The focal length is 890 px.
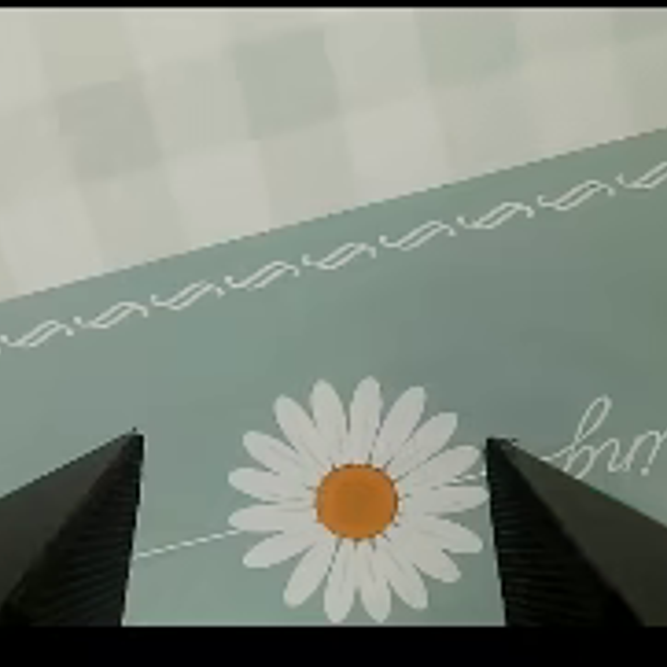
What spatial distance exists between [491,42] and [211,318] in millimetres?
168

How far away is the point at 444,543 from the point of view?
417mm

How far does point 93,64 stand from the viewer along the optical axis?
1.214 feet

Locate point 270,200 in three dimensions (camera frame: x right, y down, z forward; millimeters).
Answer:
(-27, -58, 383)

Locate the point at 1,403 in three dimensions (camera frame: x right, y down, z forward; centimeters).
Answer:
(-15.1, 3.2, 40.2)

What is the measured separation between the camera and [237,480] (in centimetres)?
41.0

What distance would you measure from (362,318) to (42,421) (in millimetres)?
154

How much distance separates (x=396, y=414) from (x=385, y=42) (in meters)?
0.16

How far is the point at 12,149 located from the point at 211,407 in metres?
0.14

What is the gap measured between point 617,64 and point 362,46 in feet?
0.35

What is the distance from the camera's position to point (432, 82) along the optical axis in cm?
37.3

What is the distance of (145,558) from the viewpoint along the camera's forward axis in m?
0.42

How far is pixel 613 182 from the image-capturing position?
0.38m

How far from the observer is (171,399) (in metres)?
0.40

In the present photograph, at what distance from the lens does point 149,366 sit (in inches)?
15.68

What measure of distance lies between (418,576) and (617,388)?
0.419ft

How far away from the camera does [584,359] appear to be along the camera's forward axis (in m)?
0.40

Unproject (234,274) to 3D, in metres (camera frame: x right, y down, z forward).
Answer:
(-0.044, -0.026, 0.390)
